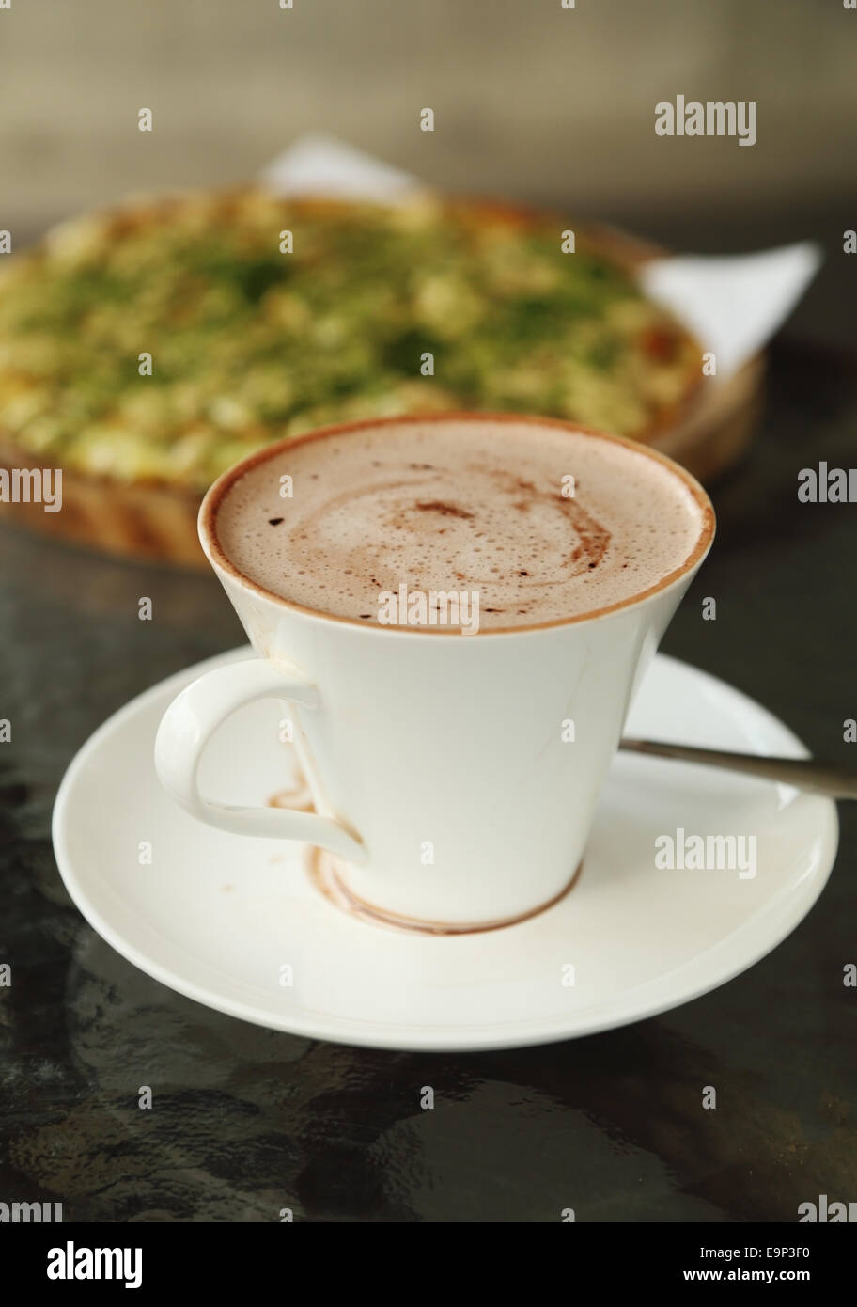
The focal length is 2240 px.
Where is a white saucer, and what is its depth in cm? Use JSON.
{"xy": [439, 982], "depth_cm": 40.2}
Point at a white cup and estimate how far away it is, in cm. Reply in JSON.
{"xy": [430, 736], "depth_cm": 39.6}
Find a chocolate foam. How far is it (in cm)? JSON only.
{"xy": [461, 519], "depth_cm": 42.5}
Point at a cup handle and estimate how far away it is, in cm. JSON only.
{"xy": [199, 732], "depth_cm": 39.0}
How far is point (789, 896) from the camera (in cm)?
41.0
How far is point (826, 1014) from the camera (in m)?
0.429
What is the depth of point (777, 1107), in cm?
40.7
